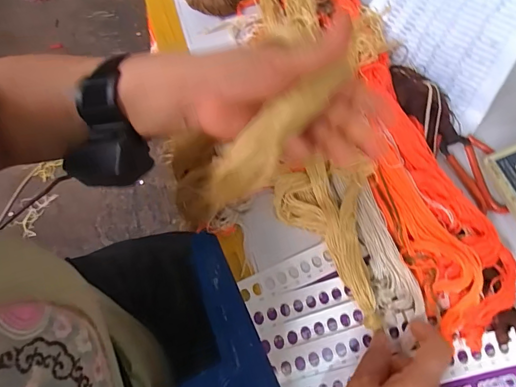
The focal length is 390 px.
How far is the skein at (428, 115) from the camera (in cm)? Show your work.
Edges: (397, 64), (454, 145)
Real size ≈ 12.2 cm
Size in the image = √((454 - 397)² + (145 - 64)²) = 99 px
Distance = focal length × real size / size in the image = 390 × 12.2 / 99 = 48.1 cm
